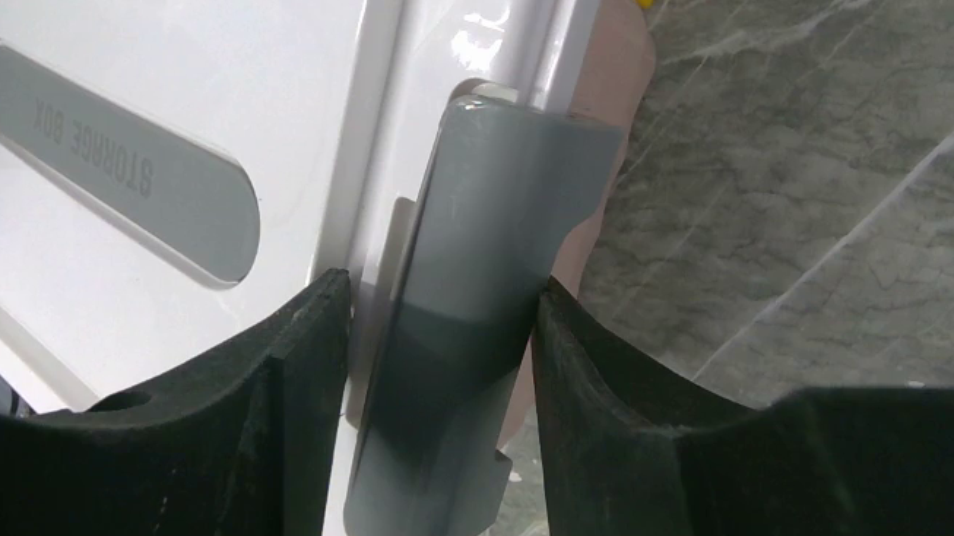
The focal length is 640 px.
Operator: The grey latch at [520, 167]: nearer than 2cm to the end effector's fingertips? (Y/N)
Robot: N
